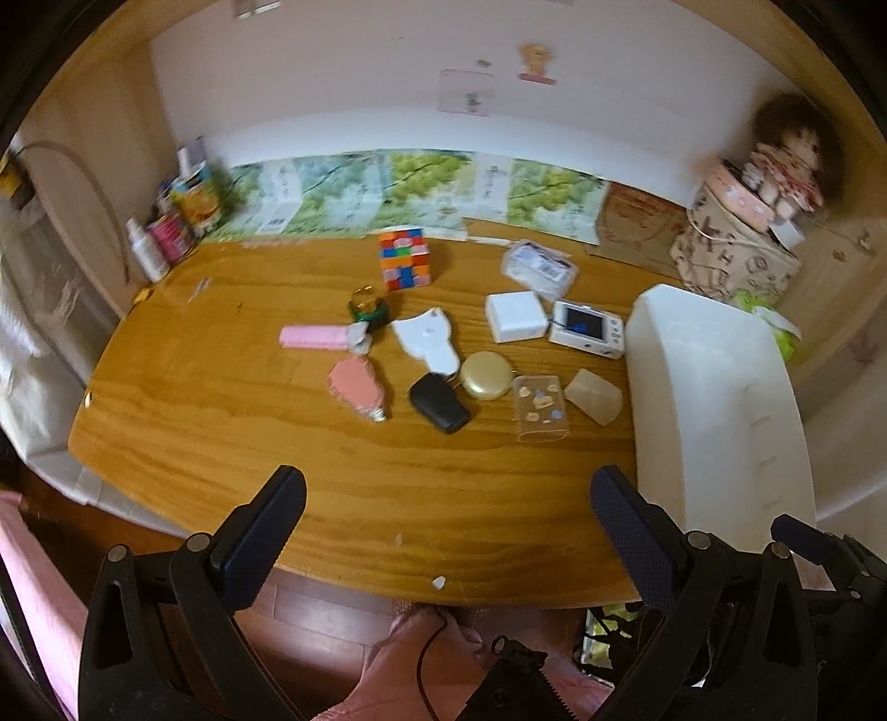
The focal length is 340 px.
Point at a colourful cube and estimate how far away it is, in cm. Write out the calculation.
Pixel: (405, 259)
Edge pixels: (380, 262), (429, 256)
Size in pixels = √((429 − 380)² + (262 − 256)²) = 49 px
True size ≈ 5.6 cm
Depth = focal length × true size / size in pixels = 340 × 5.6 / 49 = 38.9 cm
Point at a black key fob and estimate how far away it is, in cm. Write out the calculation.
Pixel: (439, 402)
Edge pixels: (418, 380), (460, 428)
Size in pixels = √((460 − 418)² + (428 − 380)²) = 64 px
True size ≈ 5.9 cm
Depth = focal length × true size / size in pixels = 340 × 5.9 / 64 = 31.3 cm
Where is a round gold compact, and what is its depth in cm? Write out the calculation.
Pixel: (487, 376)
Edge pixels: (461, 367), (511, 383)
Size in pixels = √((511 − 461)² + (383 − 367)²) = 52 px
True size ≈ 5.2 cm
Depth = focal length × true size / size in pixels = 340 × 5.2 / 52 = 34.0 cm
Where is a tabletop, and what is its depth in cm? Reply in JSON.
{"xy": [222, 400], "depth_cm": 32.3}
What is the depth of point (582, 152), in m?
0.397
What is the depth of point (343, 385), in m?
0.318
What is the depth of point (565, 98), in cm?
33.4
